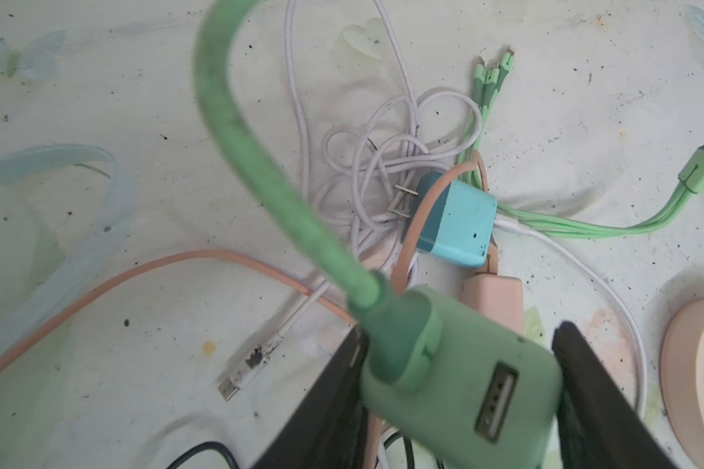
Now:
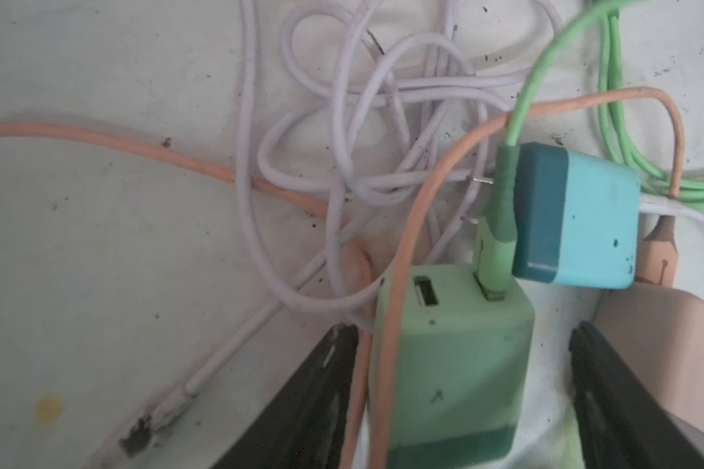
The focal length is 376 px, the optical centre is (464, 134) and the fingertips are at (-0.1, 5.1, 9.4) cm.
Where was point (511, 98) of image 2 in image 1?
[451, 164]
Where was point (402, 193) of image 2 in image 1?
[389, 224]
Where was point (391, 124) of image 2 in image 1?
[382, 186]
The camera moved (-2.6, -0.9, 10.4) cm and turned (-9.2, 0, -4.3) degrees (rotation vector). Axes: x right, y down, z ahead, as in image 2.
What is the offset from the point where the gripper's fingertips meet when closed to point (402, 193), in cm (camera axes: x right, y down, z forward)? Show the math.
In image 1: (389, 224)
Lens distortion: small, but non-square pixels can throw off triangulation
Estimated depth ≈ 12.6 cm
Right of the camera = (x - centre x) * depth / focal length = (402 - 464) * 12.6 / 376 = -2.1 cm
Down from the camera = (y - centre y) * depth / focal length = (193 - 134) * 12.6 / 376 = 2.0 cm
From the fingertips = (right, down, depth) - fingertips = (-2.1, 2.0, 12.6) - (-0.1, 5.1, 9.4) = (-2.0, -3.1, 3.2) cm
Between the fingers? no
